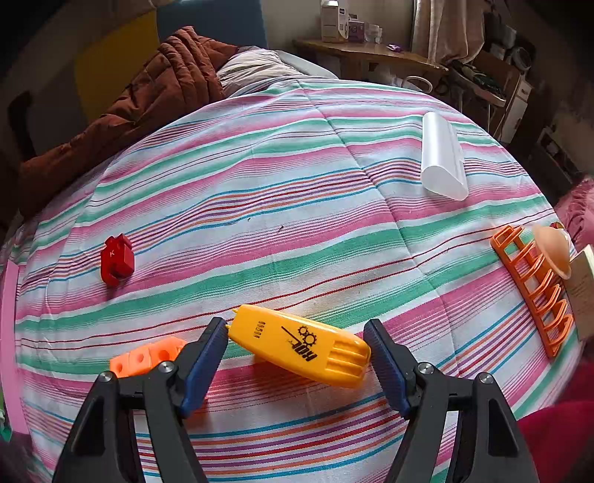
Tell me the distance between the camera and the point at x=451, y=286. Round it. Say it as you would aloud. thirteen centimetres
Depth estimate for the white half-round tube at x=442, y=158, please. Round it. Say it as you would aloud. seventeen centimetres
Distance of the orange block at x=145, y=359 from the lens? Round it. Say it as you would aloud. ten centimetres
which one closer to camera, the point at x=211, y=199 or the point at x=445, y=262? the point at x=445, y=262
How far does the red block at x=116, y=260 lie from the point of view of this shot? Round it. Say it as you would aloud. fifteen centimetres
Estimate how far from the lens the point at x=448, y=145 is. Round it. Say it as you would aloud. nineteen centimetres
